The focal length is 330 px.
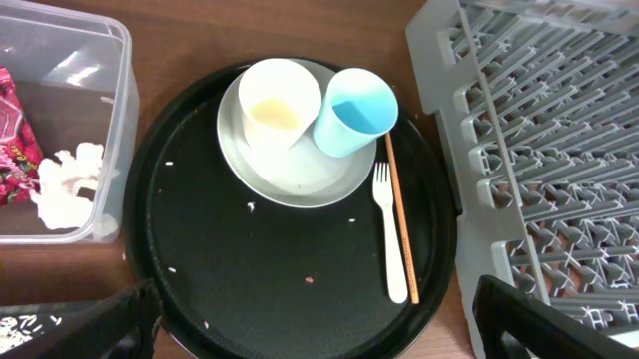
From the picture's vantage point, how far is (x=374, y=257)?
36.7 cm

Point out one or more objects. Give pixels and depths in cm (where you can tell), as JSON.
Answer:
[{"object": "cream cup", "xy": [277, 100], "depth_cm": 35.1}, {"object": "light blue cup", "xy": [351, 113], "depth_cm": 37.3}, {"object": "red wrapper", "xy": [12, 140]}, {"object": "round black tray", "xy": [250, 269], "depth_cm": 32.7}, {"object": "white fork", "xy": [392, 239], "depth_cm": 37.6}, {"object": "pale plate", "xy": [299, 175], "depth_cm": 37.2}]

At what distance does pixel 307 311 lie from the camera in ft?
1.08

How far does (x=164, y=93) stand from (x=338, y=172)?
8.56 inches

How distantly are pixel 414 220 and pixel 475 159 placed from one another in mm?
102

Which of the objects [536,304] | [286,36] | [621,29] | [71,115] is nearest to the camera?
[536,304]

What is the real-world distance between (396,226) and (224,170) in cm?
21.0

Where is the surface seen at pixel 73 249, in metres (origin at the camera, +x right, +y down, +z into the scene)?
(-0.224, 0.063, 0.292)

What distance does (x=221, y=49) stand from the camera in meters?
0.40

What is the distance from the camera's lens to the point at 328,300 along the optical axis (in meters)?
0.34

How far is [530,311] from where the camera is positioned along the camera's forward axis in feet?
0.23

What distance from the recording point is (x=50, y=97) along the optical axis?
32.6 centimetres

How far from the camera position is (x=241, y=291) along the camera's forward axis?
0.32m

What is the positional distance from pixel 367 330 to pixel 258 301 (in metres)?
0.12

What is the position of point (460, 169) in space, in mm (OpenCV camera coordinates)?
(174, -14, 399)

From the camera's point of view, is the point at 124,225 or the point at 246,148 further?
the point at 246,148

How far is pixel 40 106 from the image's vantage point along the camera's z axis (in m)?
0.32

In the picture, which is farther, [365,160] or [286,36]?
[286,36]
